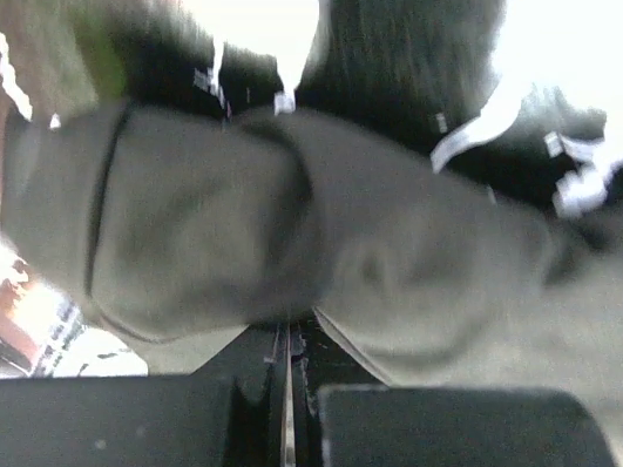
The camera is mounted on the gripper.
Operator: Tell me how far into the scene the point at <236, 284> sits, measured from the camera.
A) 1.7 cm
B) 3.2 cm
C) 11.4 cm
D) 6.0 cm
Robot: C
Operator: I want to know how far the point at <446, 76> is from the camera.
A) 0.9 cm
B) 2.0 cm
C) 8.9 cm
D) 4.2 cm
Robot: C
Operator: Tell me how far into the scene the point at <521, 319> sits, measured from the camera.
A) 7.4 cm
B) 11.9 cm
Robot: B
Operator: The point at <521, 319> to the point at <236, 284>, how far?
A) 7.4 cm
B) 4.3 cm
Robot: A
